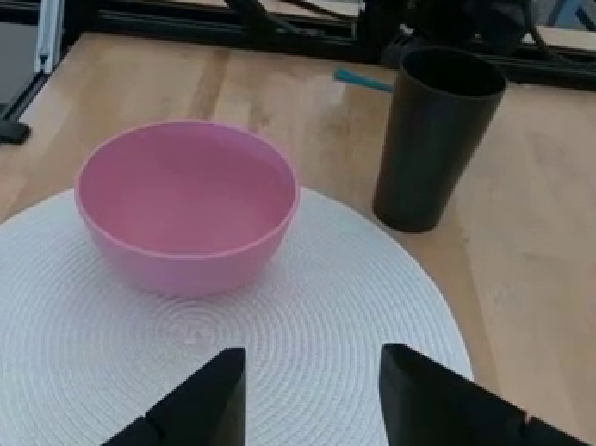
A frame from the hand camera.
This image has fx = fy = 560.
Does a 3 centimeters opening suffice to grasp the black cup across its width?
nope

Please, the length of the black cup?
14.2 centimeters

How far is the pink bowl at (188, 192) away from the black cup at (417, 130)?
17.8 centimeters

